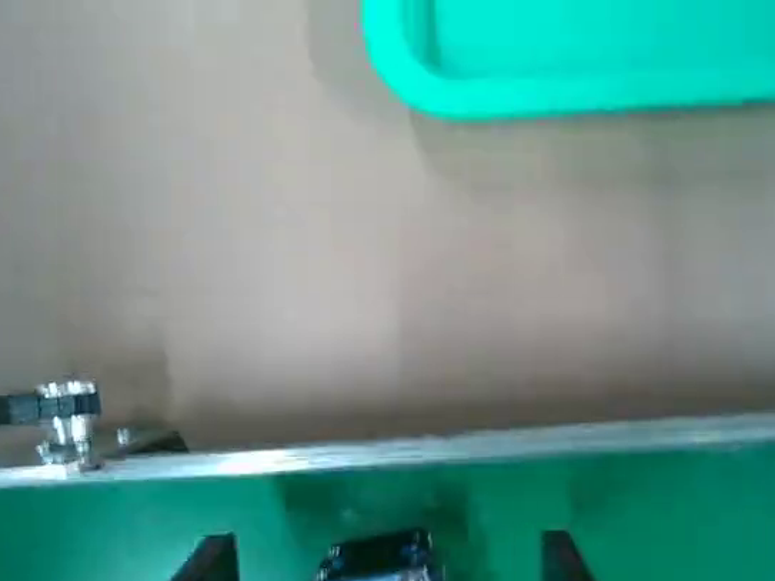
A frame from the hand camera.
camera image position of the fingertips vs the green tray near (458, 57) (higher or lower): lower
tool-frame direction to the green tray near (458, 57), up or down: up
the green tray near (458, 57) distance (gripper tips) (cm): 20
